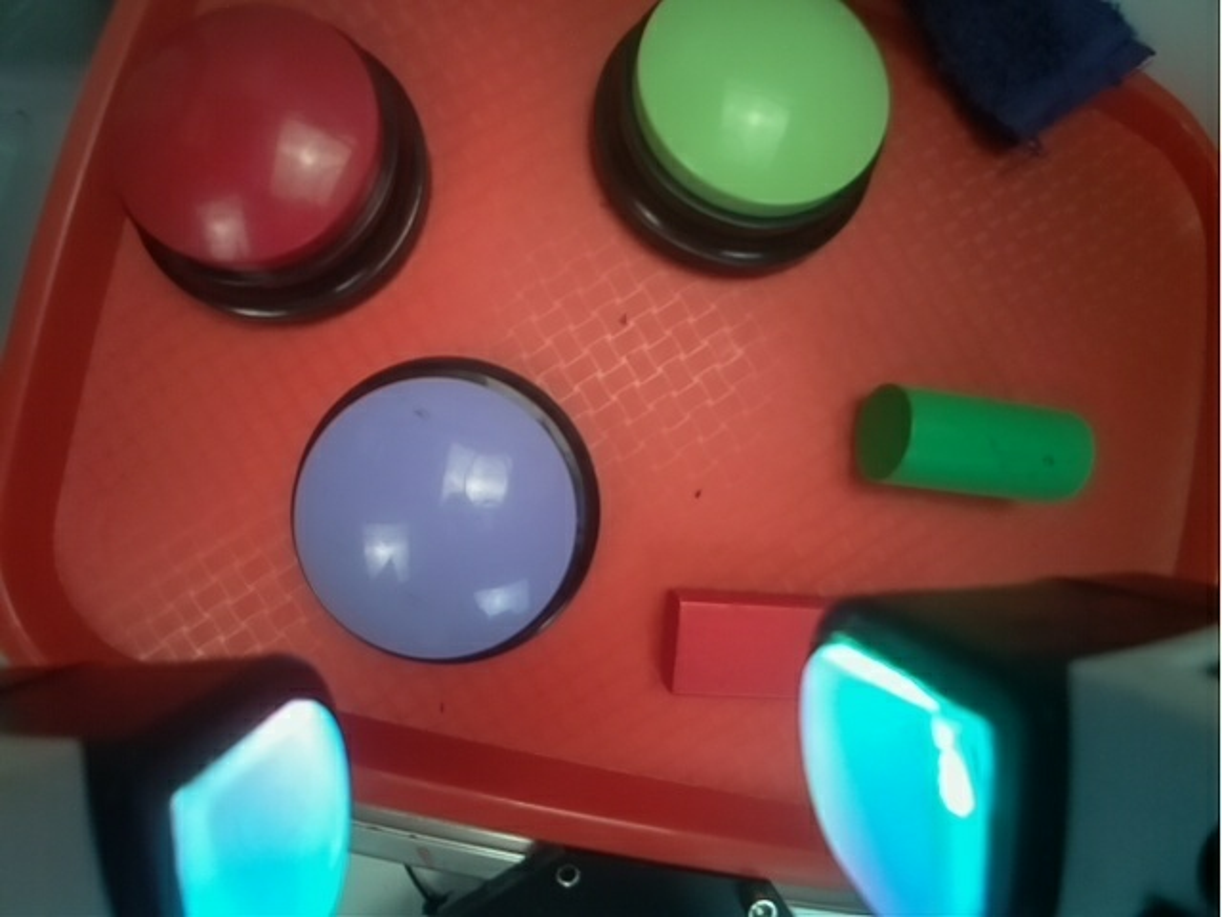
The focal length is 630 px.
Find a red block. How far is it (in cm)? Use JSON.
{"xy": [736, 644], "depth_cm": 18.0}
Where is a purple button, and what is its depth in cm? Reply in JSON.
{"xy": [447, 495], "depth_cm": 15.0}
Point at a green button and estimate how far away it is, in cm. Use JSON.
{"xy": [760, 94], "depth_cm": 15.7}
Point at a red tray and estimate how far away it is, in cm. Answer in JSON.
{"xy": [1051, 276], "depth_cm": 20.1}
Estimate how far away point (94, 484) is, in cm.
17.7
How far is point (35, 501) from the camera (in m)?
0.169
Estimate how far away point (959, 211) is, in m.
0.198
